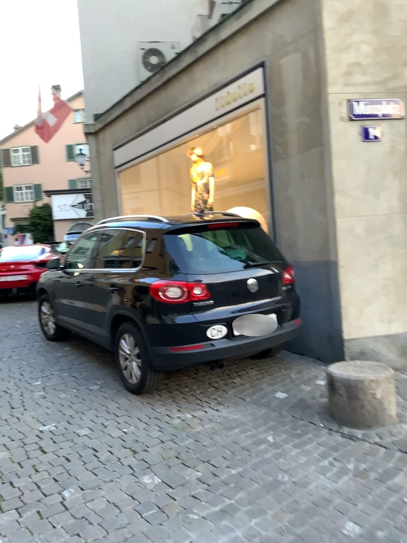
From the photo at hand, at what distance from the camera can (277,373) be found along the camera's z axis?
454 centimetres

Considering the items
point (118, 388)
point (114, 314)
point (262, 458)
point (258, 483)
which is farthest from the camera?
point (114, 314)

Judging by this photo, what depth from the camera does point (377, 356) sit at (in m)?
4.43

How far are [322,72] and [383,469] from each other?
365 centimetres

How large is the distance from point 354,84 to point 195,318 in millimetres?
2839

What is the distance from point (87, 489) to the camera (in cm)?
257

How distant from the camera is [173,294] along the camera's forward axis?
3.80 m

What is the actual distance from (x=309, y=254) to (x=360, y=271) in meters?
0.59

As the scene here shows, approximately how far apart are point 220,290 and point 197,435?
123 cm

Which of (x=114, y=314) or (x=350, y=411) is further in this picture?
(x=114, y=314)

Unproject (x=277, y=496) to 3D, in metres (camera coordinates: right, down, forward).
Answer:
(0.42, 1.28, 2.50)

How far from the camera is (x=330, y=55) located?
177 inches

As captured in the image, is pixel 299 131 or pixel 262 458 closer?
pixel 262 458

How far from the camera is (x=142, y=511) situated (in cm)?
238

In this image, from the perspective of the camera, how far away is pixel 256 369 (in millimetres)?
4680

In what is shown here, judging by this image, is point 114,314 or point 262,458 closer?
point 262,458

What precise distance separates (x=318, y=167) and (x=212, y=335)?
7.10 feet

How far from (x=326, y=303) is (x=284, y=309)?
734mm

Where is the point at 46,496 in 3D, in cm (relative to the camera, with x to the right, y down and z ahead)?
(-87, 128, 251)

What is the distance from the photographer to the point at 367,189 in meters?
4.56

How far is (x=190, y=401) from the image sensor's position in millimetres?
3916

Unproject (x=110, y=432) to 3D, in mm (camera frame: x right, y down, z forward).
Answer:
(-676, 1223, 3305)

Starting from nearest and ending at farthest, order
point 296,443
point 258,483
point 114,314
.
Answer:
1. point 258,483
2. point 296,443
3. point 114,314
